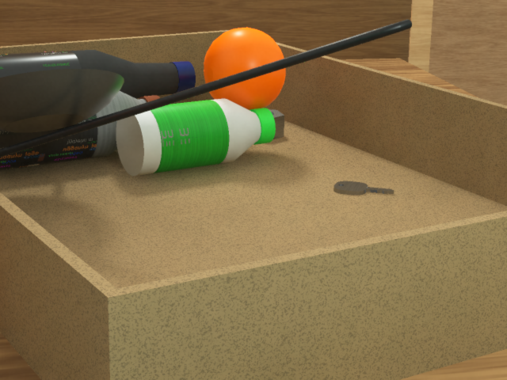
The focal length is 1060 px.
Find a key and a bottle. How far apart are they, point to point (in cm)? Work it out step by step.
Key: pixel (357, 188), depth ≈ 80.7 cm
Bottle: pixel (190, 135), depth ≈ 83.3 cm
Gap across the image ≈ 13.6 cm
Depth gap = 83.3 − 80.7 = 2.6 cm
Straight-line distance = √(gap across the image² + depth gap²) = √(13.6² + 2.6²) = 13.8 cm
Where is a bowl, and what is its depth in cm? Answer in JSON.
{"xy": [55, 98], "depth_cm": 71.7}
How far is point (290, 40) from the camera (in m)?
1.356
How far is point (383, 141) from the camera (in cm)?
90.1
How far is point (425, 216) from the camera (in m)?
0.756
